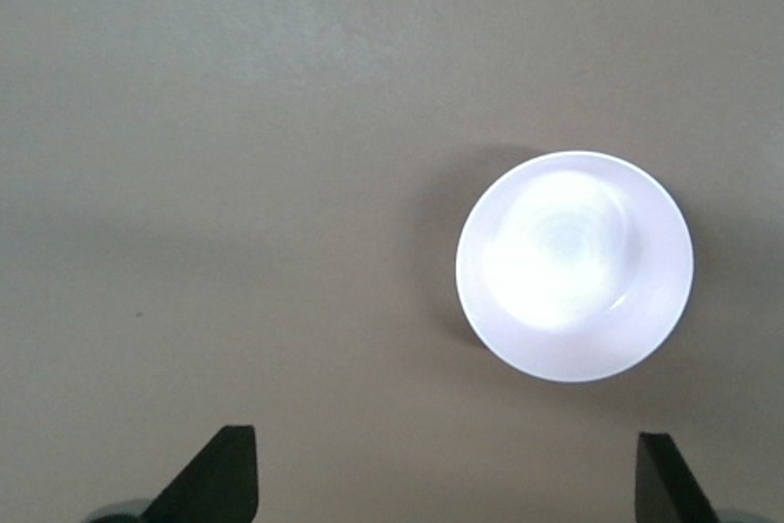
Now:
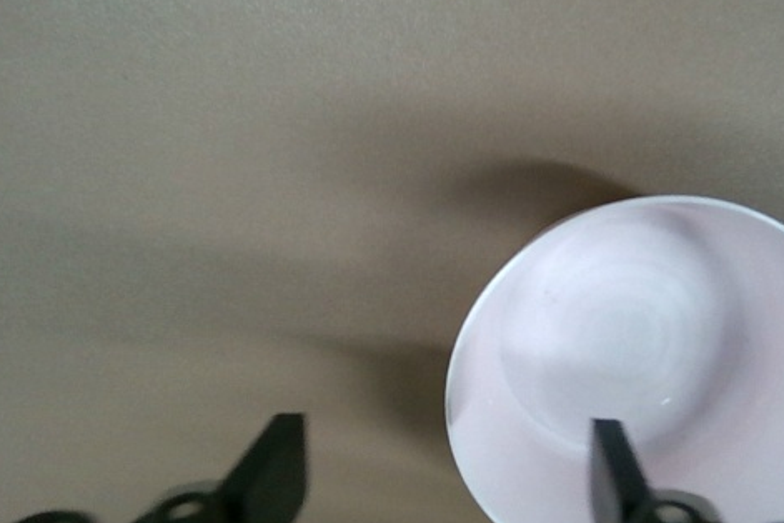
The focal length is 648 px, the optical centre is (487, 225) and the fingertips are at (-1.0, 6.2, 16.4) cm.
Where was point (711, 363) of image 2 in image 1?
[620, 263]
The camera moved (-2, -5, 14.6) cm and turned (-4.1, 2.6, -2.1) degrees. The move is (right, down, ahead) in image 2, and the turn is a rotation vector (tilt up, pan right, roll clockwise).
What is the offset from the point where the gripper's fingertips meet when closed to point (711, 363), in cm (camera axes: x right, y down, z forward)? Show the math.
In image 1: (620, 263)
Lens distortion: small
With the camera's turn undone = (620, 263) rotated by (4.1, -2.6, 2.1) degrees = (589, 221)
Parallax in y = 221 - 363 = -142 px
Pixels from centre = 221 - 225 = -4 px
Depth = (focal length × move down - pixels from centre × move ahead) / parallax = (648 × (-5) - (-4) × 14.6) / (-142) = (-3240 - (-58.4)) / (-142) = -3181.6 / (-142) = 22.4 cm
Right of the camera = (x - centre x) × depth / focal length = (711 - 487) × 22.4 / 648 = 7.7 cm
Down from the camera = (y - centre y) × depth / focal length = (363 - 225) × 22.4 / 648 = 4.8 cm
From the fingertips = (right, down, depth) - fingertips = (7.7, 4.8, 22.4) - (-1.0, 6.2, 16.4) = (8.7, -1.4, 6.0) cm
Would closing now pinch that exact spot? no
